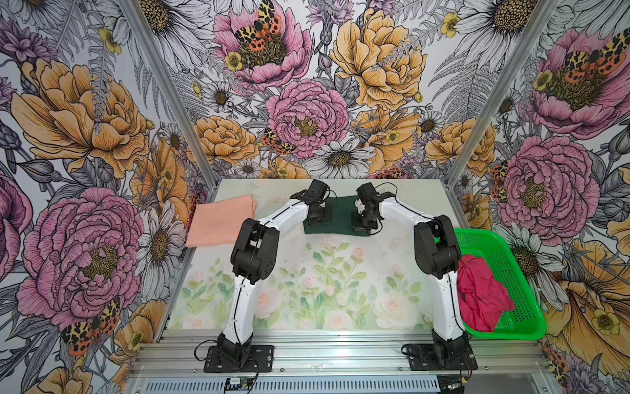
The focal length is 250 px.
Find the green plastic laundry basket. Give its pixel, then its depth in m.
(527, 321), 0.784 m
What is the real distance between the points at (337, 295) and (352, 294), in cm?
5.4
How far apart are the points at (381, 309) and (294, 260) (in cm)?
36.0
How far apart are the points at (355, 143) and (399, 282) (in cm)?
60.8
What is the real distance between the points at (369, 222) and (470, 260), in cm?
41.5
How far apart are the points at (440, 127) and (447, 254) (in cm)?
66.6
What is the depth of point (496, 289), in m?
0.859
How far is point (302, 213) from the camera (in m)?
0.730
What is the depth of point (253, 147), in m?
1.123
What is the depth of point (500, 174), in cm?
93.6
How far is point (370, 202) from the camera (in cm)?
79.7
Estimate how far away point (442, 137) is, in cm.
109.1
